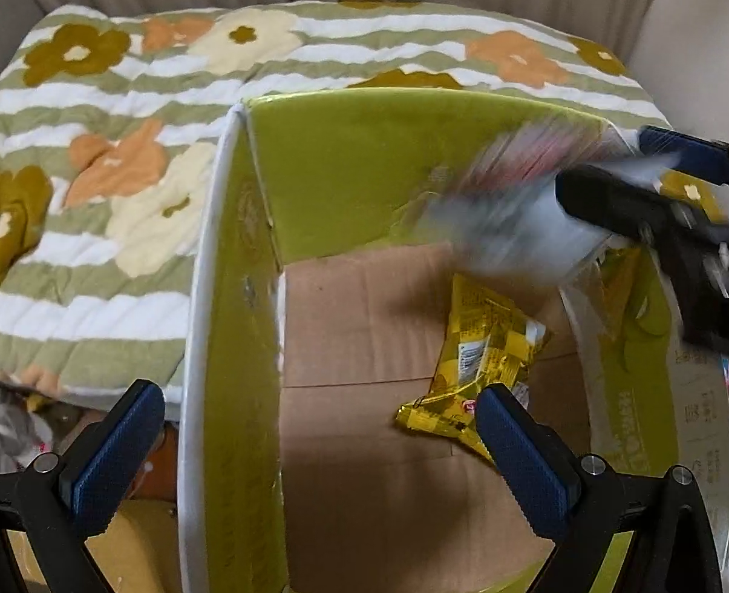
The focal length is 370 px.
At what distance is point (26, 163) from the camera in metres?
0.473

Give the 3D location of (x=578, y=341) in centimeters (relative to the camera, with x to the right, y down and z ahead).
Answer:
(16.7, 3.6, 25.5)

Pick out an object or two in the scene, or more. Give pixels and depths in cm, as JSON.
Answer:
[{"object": "gold packet", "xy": [480, 358], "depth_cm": 23.4}, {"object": "box", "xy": [224, 393], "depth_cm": 13.7}]

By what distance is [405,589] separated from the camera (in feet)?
0.594

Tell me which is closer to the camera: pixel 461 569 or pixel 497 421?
pixel 497 421

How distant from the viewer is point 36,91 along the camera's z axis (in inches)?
20.12

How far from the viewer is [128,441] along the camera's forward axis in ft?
0.259

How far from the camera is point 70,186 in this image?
1.684 feet

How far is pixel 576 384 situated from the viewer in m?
0.244

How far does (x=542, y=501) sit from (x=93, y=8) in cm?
155.8

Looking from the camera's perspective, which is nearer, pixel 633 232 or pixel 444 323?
pixel 633 232

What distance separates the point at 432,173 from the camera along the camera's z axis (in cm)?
23.3

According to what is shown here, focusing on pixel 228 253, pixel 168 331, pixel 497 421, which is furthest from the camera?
pixel 168 331

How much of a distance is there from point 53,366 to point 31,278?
18.0cm

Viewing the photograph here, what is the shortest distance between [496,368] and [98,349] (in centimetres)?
47.8

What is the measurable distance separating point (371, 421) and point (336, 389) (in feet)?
0.098

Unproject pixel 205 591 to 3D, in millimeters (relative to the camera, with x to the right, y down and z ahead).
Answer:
(-50, 103, 89)

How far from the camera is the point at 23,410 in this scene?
68.4cm
